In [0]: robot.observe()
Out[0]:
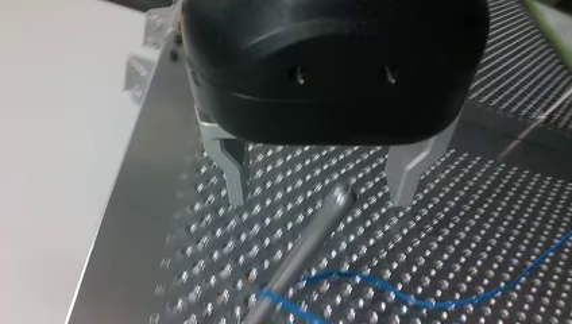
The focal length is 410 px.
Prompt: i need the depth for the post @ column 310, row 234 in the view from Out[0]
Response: 19.3 cm

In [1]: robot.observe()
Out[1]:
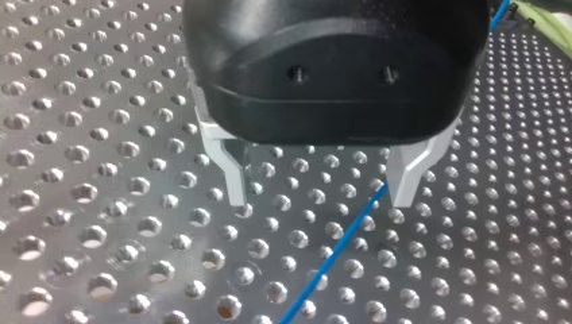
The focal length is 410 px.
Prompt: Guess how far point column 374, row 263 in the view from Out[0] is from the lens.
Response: 36.0 cm

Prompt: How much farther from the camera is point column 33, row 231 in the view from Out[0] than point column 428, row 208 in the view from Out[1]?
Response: 5.1 cm

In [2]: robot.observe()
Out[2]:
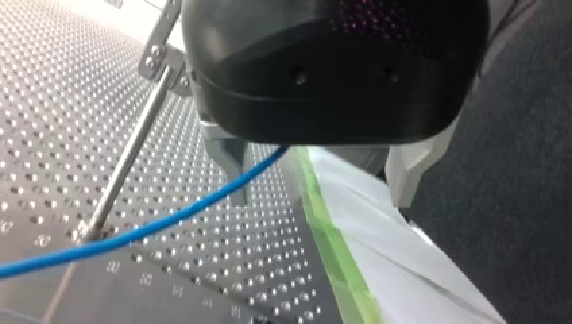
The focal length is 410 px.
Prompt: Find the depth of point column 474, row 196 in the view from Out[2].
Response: 76.9 cm

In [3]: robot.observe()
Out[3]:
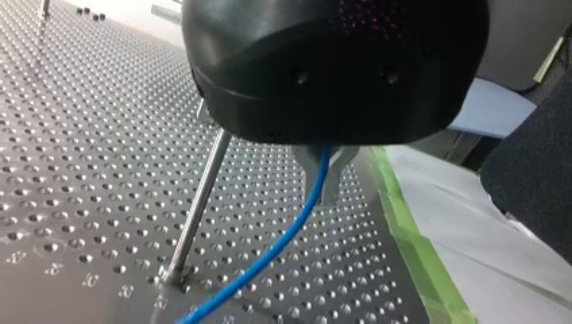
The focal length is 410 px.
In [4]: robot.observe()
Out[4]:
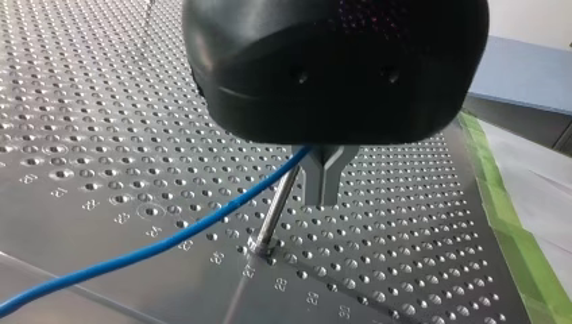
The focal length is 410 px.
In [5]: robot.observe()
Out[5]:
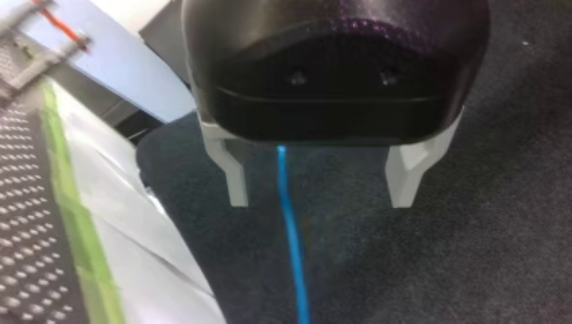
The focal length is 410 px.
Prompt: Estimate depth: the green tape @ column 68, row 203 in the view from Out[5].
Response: 45.8 cm

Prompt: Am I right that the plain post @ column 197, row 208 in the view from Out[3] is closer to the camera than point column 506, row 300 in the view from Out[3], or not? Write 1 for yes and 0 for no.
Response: 1

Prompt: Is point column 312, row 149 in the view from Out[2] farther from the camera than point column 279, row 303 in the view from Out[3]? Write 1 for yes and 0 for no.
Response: 1

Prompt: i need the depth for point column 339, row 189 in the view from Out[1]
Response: 21.1 cm

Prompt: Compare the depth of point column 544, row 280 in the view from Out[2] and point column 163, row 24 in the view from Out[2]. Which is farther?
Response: Point column 544, row 280 in the view from Out[2]

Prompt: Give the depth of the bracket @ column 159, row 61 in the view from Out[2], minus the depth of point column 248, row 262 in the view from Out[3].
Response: -7.4 cm

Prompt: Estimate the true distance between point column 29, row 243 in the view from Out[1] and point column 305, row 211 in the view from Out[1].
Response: 11.1 cm

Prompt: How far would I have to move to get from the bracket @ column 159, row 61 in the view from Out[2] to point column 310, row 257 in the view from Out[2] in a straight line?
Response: 23.7 cm

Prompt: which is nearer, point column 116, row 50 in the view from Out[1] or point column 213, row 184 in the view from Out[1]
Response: Point column 213, row 184 in the view from Out[1]

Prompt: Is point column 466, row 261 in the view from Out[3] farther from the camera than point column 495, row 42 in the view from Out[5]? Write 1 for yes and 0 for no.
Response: 0

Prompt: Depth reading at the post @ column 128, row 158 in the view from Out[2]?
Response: 23.9 cm

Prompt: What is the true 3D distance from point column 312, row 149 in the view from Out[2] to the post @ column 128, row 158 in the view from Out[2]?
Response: 59.8 cm

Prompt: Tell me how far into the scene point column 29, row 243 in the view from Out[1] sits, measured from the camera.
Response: 14.3 cm

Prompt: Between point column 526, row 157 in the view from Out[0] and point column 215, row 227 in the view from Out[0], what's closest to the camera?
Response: Point column 215, row 227 in the view from Out[0]

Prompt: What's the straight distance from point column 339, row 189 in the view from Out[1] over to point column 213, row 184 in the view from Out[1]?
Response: 6.5 cm

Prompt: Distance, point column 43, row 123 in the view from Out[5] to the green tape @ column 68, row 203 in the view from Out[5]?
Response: 17.6 cm

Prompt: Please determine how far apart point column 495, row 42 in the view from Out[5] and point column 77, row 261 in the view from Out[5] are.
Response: 77.5 cm

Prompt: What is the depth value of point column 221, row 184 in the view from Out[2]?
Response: 42.3 cm

